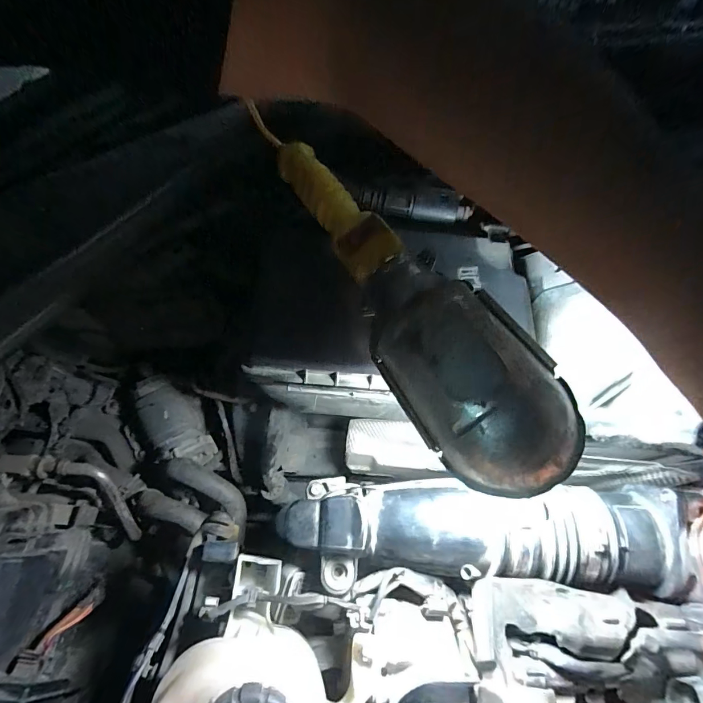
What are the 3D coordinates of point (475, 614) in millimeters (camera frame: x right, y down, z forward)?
(92, 196, 292)

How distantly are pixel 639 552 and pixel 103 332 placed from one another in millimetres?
586

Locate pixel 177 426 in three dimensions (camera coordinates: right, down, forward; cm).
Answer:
(-24.7, 10.6, 55.6)

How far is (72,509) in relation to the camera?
0.420m

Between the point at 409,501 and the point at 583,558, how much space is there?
0.130 meters

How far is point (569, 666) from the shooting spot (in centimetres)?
27.2

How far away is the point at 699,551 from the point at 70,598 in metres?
0.572

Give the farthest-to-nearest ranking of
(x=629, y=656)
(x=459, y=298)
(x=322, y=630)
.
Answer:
(x=322, y=630), (x=629, y=656), (x=459, y=298)

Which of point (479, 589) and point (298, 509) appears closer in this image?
point (479, 589)

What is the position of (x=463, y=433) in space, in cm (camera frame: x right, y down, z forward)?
(6.1, 4.5, 21.3)

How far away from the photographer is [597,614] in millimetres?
279

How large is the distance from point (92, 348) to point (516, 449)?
53.4 centimetres

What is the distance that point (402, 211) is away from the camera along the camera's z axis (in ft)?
1.170

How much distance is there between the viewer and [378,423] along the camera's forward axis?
0.513 metres

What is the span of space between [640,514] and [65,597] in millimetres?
544

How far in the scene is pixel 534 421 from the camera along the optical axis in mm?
201

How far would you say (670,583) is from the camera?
0.964 feet

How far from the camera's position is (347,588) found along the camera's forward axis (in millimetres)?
319

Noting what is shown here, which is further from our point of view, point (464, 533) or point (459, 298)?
point (464, 533)

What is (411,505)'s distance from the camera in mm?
318

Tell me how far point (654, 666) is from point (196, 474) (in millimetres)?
459

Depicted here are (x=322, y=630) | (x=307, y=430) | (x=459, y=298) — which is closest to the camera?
(x=459, y=298)
